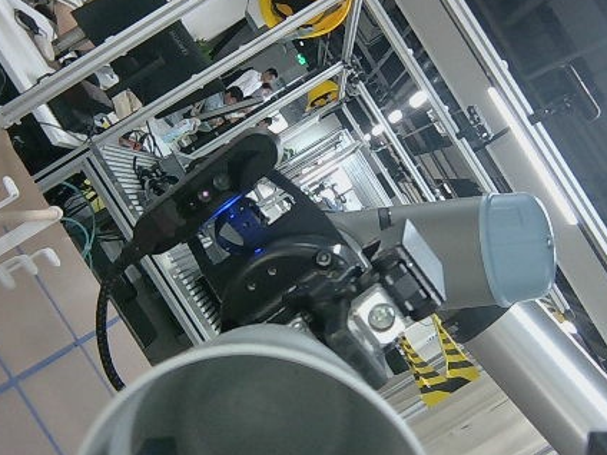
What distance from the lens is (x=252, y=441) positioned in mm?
207

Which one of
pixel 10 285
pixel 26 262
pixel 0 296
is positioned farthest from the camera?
pixel 0 296

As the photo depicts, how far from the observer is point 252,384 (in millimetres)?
208

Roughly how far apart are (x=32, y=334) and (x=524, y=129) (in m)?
1.018

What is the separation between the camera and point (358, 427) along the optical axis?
20.0cm

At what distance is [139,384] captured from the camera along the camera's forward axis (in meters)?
0.146

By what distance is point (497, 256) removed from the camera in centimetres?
41.4

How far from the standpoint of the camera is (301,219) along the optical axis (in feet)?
1.091

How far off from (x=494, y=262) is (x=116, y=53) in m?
1.159

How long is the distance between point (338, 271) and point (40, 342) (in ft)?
2.818

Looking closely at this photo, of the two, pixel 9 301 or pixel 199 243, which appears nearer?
pixel 199 243

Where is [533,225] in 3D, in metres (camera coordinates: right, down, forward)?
(0.146, -0.001, 0.416)

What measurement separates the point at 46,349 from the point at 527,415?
751 millimetres

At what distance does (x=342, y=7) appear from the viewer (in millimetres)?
2110

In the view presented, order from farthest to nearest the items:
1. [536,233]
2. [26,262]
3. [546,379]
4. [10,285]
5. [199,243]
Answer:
[26,262] → [10,285] → [546,379] → [536,233] → [199,243]

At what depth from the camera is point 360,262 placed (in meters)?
0.296

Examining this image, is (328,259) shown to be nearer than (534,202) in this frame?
Yes

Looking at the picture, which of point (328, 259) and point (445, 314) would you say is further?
point (445, 314)

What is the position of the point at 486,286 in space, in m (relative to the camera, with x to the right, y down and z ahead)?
(0.116, 0.038, 0.421)

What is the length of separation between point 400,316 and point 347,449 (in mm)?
48

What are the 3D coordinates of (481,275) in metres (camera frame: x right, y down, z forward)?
(0.113, 0.030, 0.416)

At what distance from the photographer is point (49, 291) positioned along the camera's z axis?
114.7 centimetres

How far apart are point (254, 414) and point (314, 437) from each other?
20 millimetres
